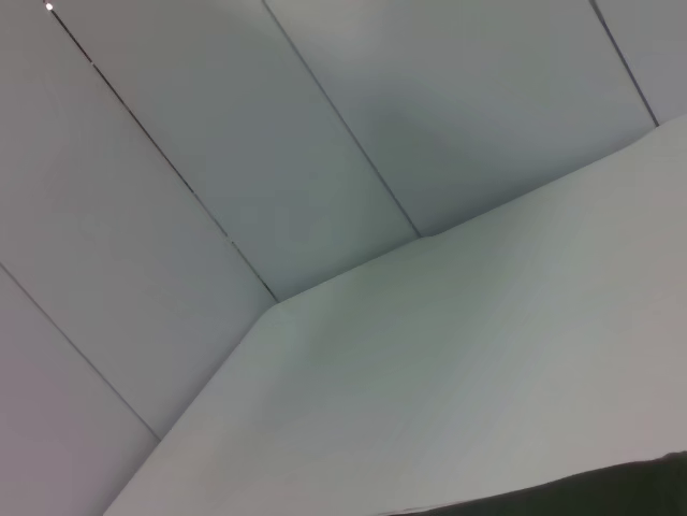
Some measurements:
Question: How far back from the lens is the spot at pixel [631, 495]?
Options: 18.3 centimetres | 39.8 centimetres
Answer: 39.8 centimetres

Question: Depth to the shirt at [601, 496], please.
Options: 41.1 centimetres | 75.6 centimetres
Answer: 41.1 centimetres

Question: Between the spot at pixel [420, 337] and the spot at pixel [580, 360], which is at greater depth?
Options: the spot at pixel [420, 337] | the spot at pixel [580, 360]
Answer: the spot at pixel [420, 337]

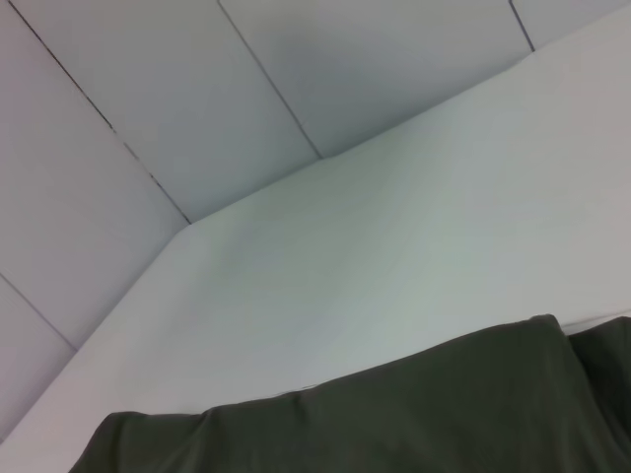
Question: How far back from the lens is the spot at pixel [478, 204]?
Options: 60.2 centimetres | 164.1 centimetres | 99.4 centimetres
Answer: 60.2 centimetres

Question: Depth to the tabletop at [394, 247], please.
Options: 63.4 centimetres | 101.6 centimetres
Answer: 63.4 centimetres

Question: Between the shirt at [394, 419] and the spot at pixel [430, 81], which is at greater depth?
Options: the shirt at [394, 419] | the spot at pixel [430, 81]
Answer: the spot at pixel [430, 81]

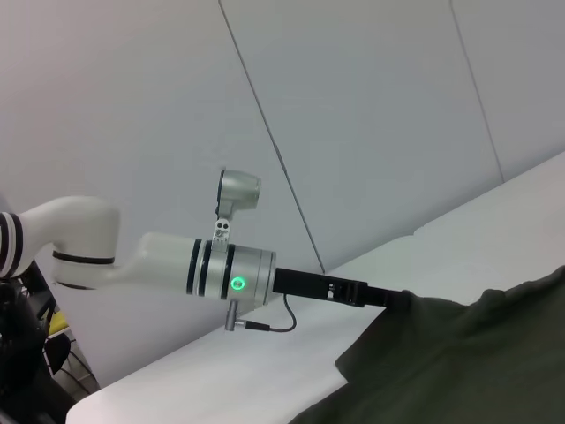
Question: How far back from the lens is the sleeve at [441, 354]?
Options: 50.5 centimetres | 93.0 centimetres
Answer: 50.5 centimetres

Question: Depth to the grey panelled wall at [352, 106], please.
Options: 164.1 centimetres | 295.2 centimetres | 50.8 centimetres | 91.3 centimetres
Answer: 91.3 centimetres

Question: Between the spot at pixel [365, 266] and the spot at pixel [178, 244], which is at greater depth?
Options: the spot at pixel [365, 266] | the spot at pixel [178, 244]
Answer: the spot at pixel [365, 266]

